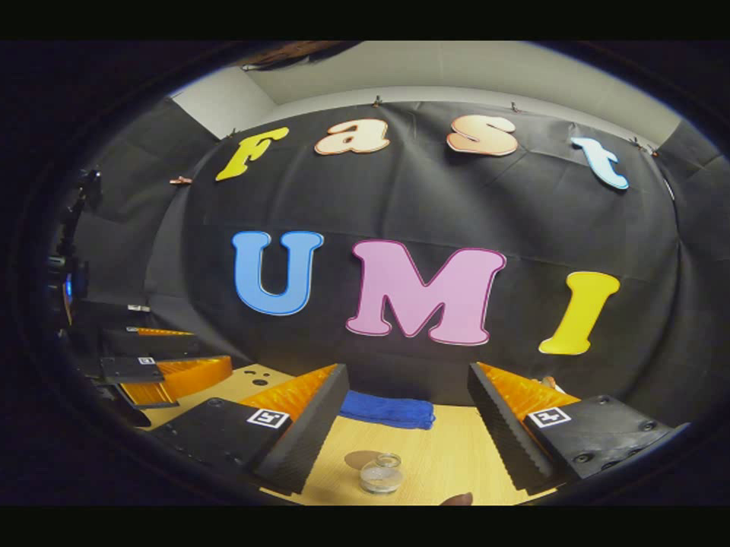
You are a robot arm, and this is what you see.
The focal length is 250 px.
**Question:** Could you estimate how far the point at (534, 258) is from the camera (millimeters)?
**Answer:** 557 millimeters.

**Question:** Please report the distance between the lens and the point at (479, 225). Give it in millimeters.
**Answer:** 592 millimeters.

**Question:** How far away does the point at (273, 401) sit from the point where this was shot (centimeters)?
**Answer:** 9.5 centimeters.

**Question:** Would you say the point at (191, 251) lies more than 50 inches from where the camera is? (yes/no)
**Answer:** No.

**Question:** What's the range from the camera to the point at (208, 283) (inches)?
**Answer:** 29.8 inches.

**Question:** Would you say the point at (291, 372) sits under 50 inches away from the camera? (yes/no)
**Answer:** Yes.

